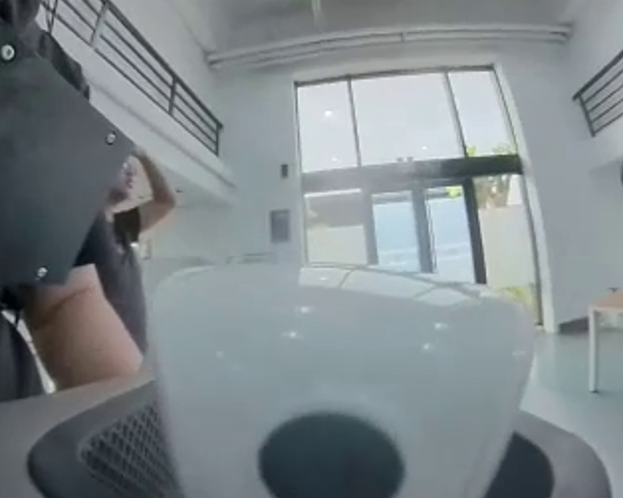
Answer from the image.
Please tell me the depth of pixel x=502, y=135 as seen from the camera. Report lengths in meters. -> 5.207 meters or so.
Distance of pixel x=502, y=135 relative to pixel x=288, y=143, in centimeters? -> I'd say 437.4 centimeters.
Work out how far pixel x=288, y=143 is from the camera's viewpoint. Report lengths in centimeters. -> Roughly 548.2 centimeters.
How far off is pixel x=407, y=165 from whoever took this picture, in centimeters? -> 545.7 centimeters.
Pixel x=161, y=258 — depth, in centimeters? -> Close to 546.7 centimeters.
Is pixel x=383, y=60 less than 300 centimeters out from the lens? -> No.
